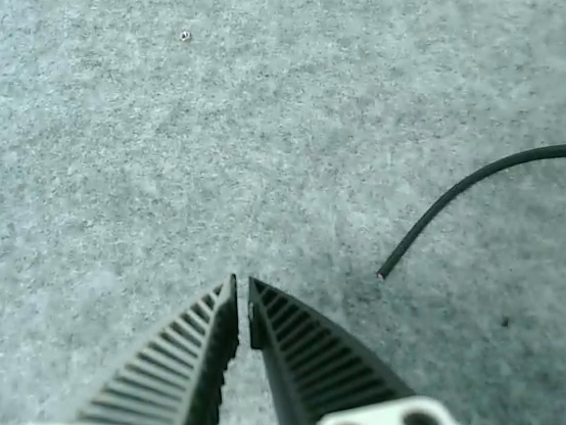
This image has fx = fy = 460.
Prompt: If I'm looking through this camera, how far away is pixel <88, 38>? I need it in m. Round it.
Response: Maybe 0.18 metres.

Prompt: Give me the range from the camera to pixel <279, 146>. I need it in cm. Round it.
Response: 16 centimetres.

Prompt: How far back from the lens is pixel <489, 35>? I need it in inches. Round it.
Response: Pixel <489, 35> sits about 7 inches away.

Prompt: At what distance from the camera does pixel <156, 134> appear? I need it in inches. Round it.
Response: That's 6 inches.

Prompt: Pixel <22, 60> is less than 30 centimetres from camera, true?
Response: Yes.

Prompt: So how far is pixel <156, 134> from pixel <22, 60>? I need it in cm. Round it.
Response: Straight line: 6 centimetres.

